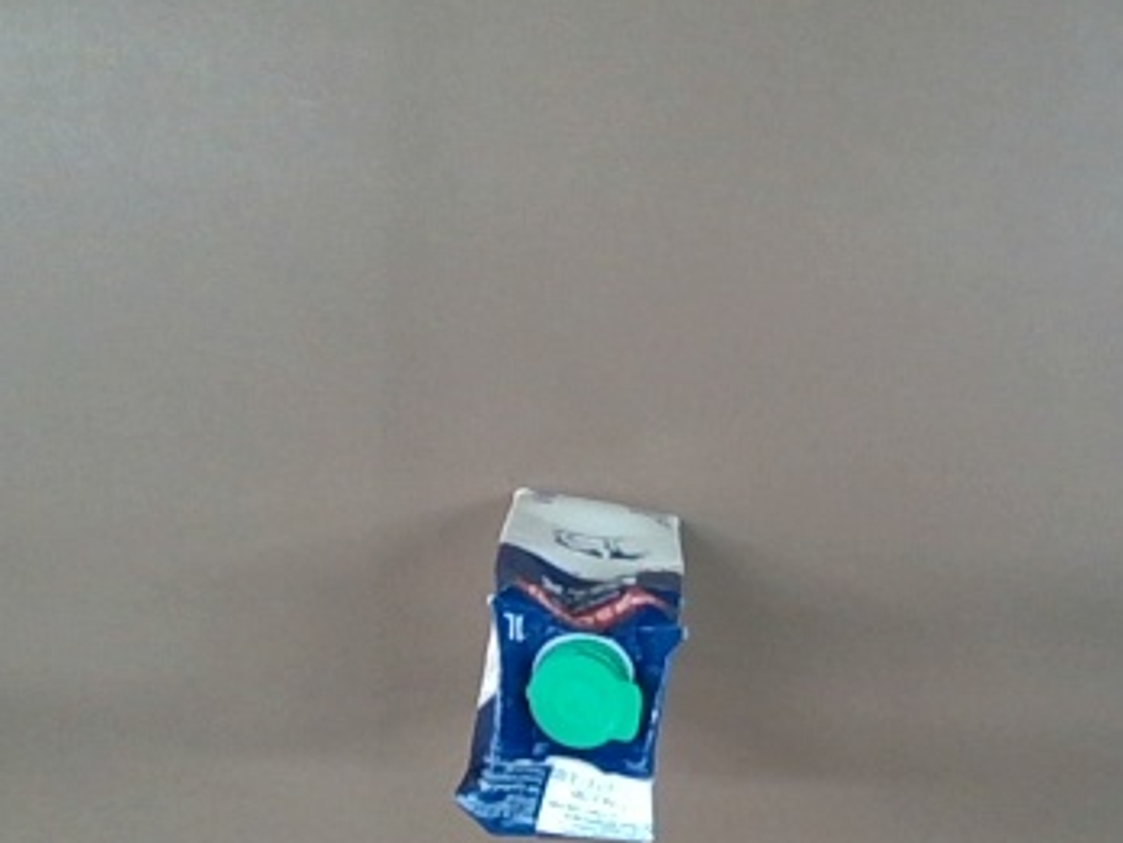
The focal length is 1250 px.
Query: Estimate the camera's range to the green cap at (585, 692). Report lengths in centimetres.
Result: Close to 37.8 centimetres.
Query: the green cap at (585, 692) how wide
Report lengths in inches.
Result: Probably around 1.4 inches.
